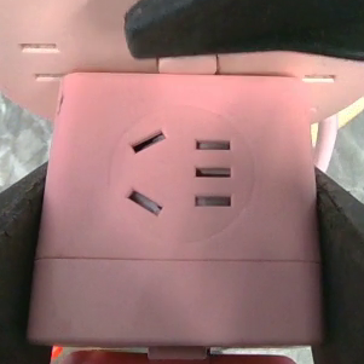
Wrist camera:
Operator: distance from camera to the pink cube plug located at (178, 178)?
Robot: The camera is 11 centimetres from the pink cube plug located at (178, 178).
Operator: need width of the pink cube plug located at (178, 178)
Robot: I'd say 6 centimetres.
